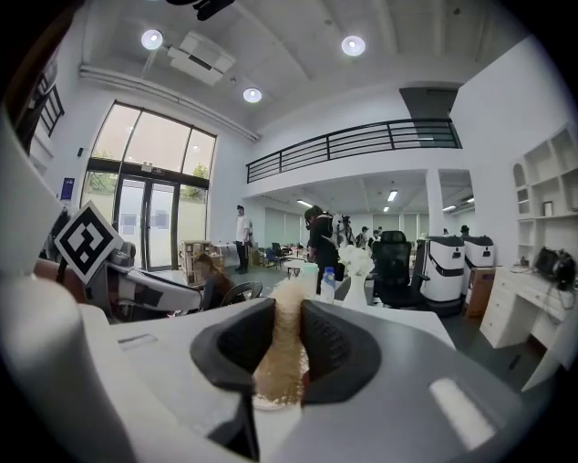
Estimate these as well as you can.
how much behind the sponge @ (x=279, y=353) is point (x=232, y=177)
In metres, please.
4.03
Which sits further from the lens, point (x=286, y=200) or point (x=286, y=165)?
point (x=286, y=200)
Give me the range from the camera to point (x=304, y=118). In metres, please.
3.37
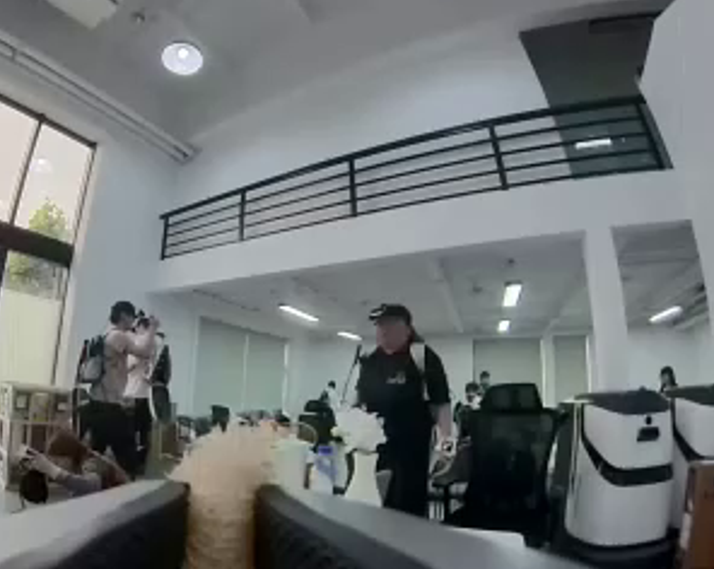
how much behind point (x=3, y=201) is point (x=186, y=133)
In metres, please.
2.25
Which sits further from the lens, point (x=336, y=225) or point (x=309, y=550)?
point (x=336, y=225)
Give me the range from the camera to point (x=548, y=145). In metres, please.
3.50
